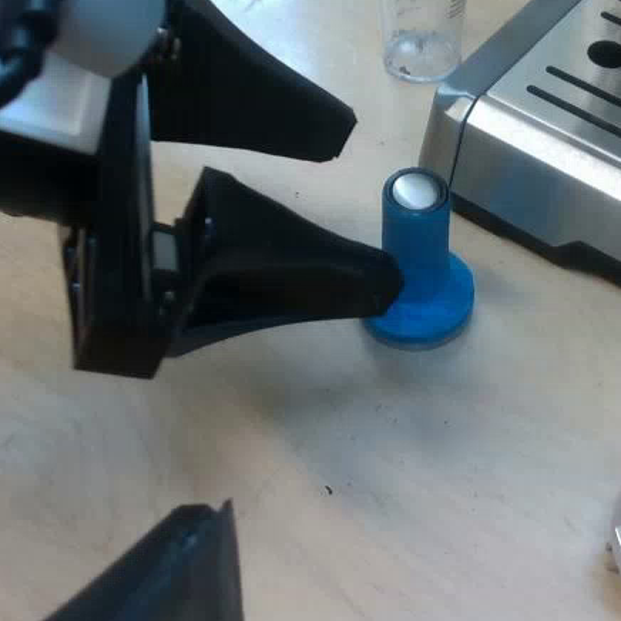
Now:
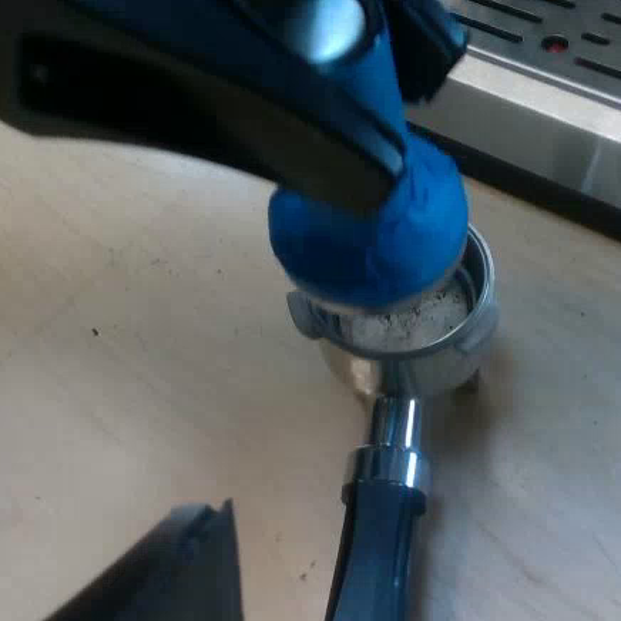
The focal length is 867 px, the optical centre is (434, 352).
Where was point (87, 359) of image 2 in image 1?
[325, 524]
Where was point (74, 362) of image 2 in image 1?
[312, 527]
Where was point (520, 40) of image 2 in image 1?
out of view
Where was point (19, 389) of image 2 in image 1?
[258, 557]
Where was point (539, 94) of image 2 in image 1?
out of view
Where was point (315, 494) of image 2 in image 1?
out of view
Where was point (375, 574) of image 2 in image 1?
out of view
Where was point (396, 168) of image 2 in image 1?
moved
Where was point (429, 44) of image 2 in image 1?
out of view
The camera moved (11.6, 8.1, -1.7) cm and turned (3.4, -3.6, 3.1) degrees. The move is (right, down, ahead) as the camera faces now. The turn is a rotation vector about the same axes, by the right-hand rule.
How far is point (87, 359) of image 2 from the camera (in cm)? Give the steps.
Same point in image 1: (325, 524)
Lens distortion: small
Corrected for the turn = (325, 524) rotated by (-3.4, 3.6, -3.1) degrees = (390, 581)
Parallax in x = 390 − 87 = 303 px
Pixels from centre = 390 − 434 = -44 px
Depth = (focal length × move right − pixels from centre × move ahead) ÷ parallax = (867 × 11.6 − (-44) × (-1.7)) ÷ 303 = (10057.2 − 74.8) ÷ 303 = 9982.4 ÷ 303 = 32.9 cm
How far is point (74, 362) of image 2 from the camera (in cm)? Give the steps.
Same point in image 1: (312, 527)
Lens distortion: small
Corrected for the turn = (312, 527) rotated by (-3.4, 3.6, -3.1) degrees = (377, 585)
Parallax in x = 377 − 74 = 303 px
Pixels from centre = 377 − 434 = -57 px
Depth = (focal length × move right − pixels from centre × move ahead) ÷ parallax = (867 × 11.6 − (-57) × (-1.7)) ÷ 303 = (10057.2 − 96.9) ÷ 303 = 9960.3 ÷ 303 = 32.9 cm
